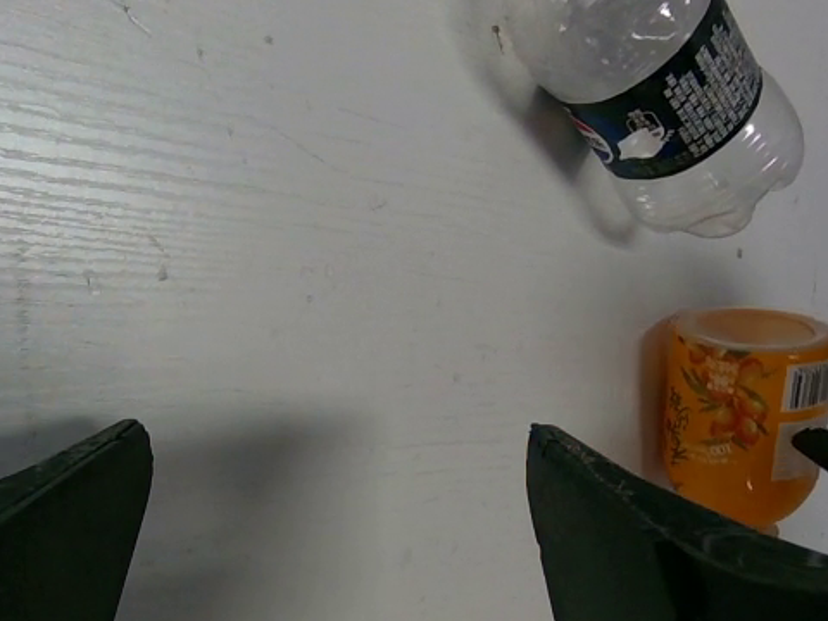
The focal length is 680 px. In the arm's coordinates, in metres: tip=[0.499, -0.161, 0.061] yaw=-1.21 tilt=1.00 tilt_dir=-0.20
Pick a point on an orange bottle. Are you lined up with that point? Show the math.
Orange bottle: at (749, 371)
Spot straight below the gripper: (237, 411)
Offset right in the image ≈ 0.201 m
Offset up in the image ≈ 0.002 m
Image right, in the arm's axes = (cos(yaw), sin(yaw)) = (cos(-1.21), sin(-1.21)) = (0.353, -0.936)
Image up, in the arm's axes = (-sin(yaw), cos(yaw)) = (0.936, 0.353)
Move = offset right × image right + offset up × image up = 0.201 × (0.353, -0.936) + 0.002 × (0.936, 0.353) = (0.073, -0.187) m
Target = tip + move = (0.499, -0.161) + (0.073, -0.187) = (0.572, -0.348) m
Distance to move = √(0.073² + (-0.187)²) = 0.201 m
Lined up (within 0.02 m)? 0.201 ≥ 0.02, so no
